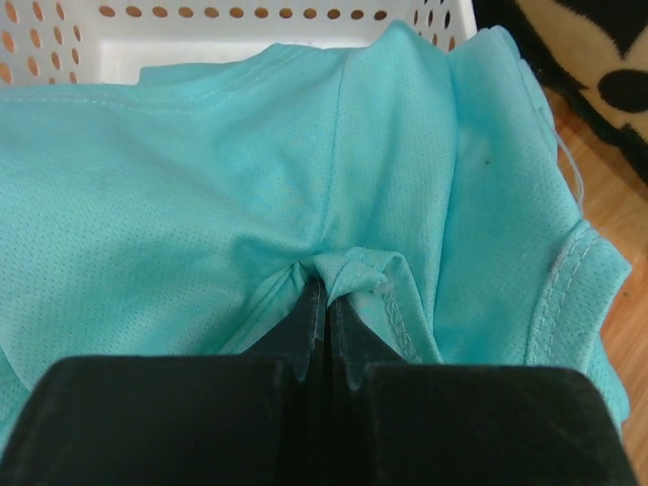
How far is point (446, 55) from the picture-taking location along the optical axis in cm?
15.3

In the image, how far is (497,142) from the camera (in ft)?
0.409

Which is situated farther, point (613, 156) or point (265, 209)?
point (613, 156)

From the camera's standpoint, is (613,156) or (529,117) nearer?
(529,117)

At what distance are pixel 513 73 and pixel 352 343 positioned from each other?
106 mm

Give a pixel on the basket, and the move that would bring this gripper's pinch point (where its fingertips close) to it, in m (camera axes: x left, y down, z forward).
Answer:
(253,30), offset (0.048, -0.155, 0.098)

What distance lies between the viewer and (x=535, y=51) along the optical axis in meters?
0.239

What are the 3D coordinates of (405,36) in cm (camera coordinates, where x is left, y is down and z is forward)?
(-2.7, -7.5, 14.0)

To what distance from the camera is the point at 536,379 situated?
33mm

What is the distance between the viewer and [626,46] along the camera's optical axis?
6.97 inches

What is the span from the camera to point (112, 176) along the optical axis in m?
0.108

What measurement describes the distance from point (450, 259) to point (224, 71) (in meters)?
0.120

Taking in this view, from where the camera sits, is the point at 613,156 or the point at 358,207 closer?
the point at 358,207

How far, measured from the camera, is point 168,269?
109 mm

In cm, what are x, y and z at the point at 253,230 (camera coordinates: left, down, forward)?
(2.3, -0.5, 11.8)

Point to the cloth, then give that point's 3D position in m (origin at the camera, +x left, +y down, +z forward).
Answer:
(203, 182), at (0.040, -0.020, 0.125)

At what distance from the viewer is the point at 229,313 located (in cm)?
11.6

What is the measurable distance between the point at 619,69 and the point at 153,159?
0.216 metres

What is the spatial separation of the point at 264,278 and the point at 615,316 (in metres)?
0.236
